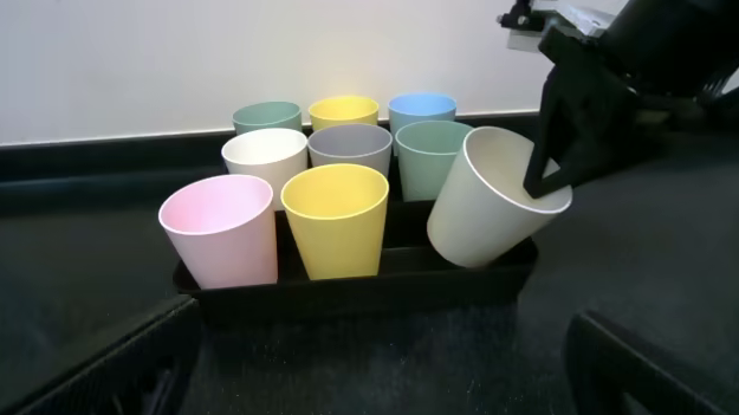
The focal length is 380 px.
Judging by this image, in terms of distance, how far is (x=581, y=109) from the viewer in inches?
7.74

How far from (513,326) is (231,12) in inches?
16.19

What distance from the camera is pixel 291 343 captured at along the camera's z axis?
264mm

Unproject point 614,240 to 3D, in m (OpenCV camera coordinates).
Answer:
(0.222, 0.030, 0.350)

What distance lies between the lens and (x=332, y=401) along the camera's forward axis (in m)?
0.227

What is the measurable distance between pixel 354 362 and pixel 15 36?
49.5 cm

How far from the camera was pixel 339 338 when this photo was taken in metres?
0.266

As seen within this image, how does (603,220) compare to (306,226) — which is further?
(603,220)

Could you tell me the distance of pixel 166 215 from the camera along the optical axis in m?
0.245

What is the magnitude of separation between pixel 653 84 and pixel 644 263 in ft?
0.656

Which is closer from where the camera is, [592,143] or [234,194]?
[592,143]

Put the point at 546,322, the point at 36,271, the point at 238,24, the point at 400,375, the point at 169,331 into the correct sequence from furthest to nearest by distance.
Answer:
the point at 238,24
the point at 36,271
the point at 546,322
the point at 400,375
the point at 169,331

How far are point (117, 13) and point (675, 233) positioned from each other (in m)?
0.600

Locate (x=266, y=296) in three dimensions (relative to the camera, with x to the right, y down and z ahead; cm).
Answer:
(-7.0, 6.0, 25.7)

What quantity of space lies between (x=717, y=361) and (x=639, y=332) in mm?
41

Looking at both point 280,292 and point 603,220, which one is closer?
point 280,292

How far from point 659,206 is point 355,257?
33.8cm

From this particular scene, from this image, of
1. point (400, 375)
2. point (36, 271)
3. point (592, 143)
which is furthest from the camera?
point (36, 271)

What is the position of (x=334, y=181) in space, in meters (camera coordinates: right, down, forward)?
(-0.027, -0.020, 0.296)

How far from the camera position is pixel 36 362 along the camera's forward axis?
256mm

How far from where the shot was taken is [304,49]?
43.5 cm

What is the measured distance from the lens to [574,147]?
0.751 ft

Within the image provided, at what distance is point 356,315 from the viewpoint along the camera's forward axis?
0.915 ft
